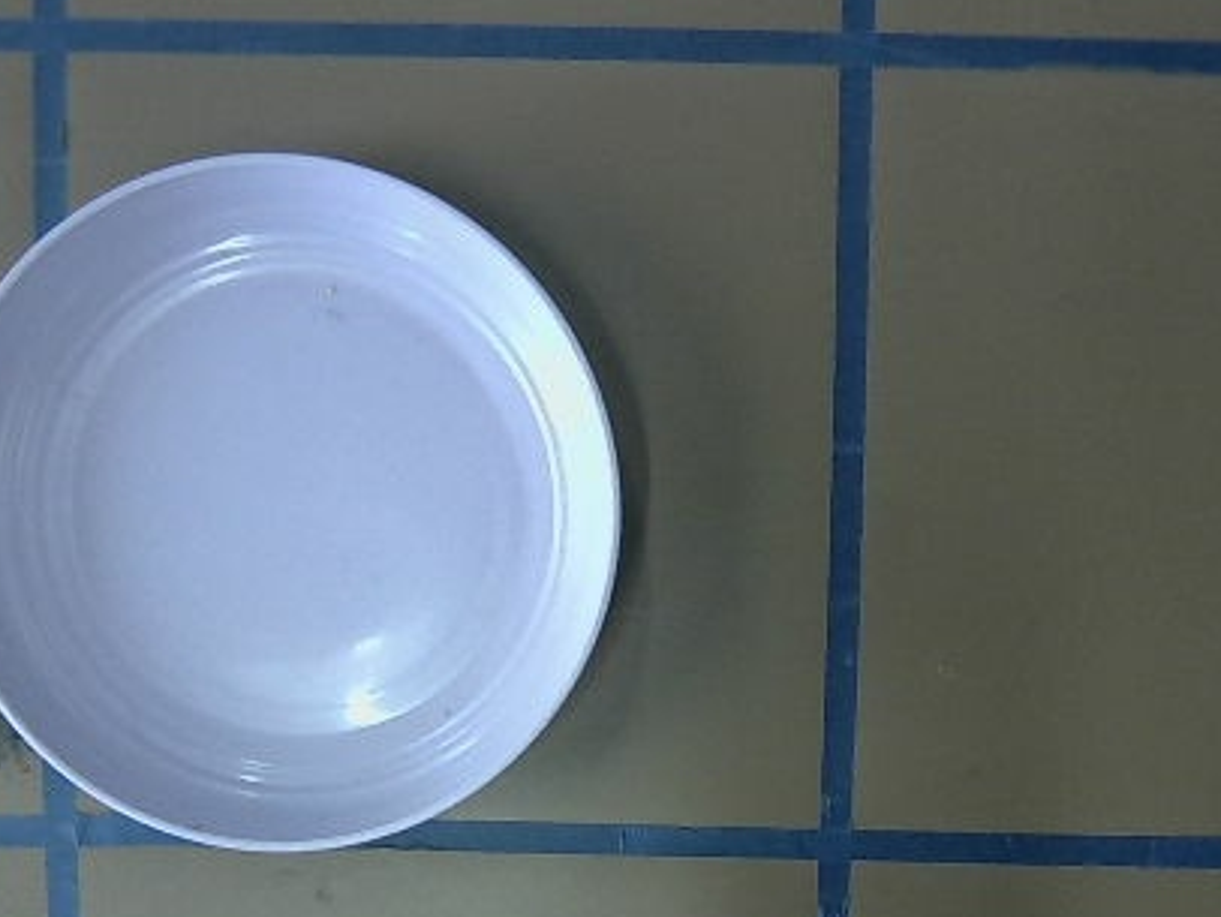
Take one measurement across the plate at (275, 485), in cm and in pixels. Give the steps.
Physical size ≈ 19.8 cm
Opposite edges: (273, 154), (273, 849)
Apparent size = 849 - 154 = 695 px
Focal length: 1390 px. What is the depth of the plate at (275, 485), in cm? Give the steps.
Distance = focal length × physical size / apparent size = 1390 × 19.8 / 695 = 39.6 cm
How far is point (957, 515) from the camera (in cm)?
42.4
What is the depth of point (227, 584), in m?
0.424
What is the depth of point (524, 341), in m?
0.408
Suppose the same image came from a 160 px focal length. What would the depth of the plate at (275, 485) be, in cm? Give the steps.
Distance = focal length × physical size / apparent size = 160 × 19.8 / 695 = 4.6 cm
